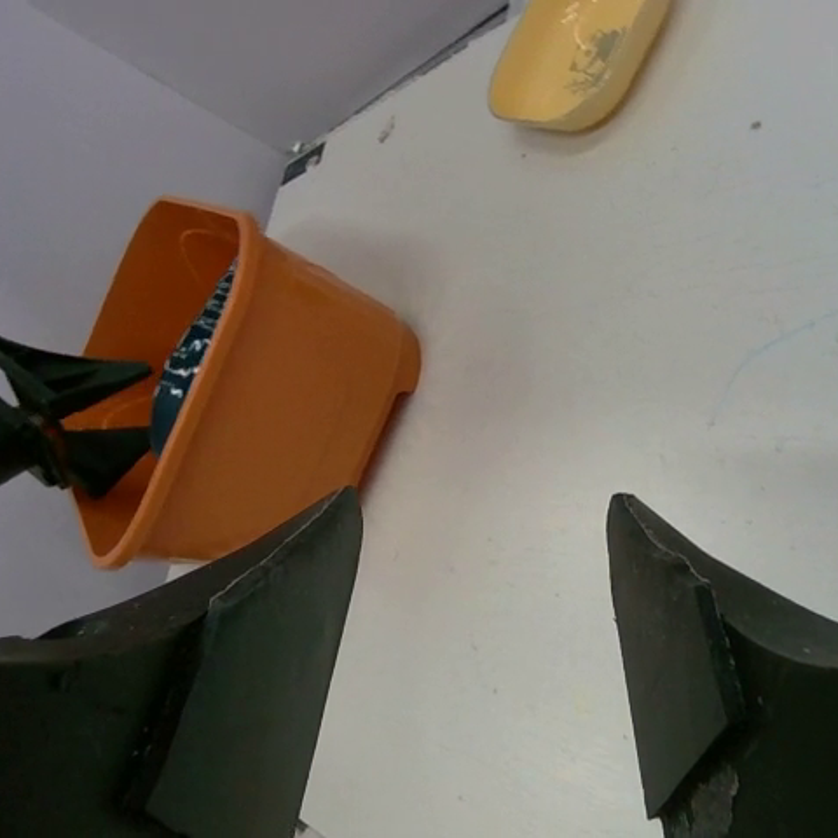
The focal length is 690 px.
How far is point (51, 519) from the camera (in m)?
0.783
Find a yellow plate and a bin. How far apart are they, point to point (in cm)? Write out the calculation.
Yellow plate: pixel (578, 61), depth ≈ 52.8 cm
Bin: pixel (259, 393), depth ≈ 46.6 cm
Difference in the image plane ≈ 34.5 cm
Depth difference = 52.8 - 46.6 = 6.2 cm
Total distance = sqrt(difference in the image plane^2 + depth difference^2) = sqrt(34.5^2 + 6.2^2) = 35.1 cm
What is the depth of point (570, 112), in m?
0.472
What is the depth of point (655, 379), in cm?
39.5
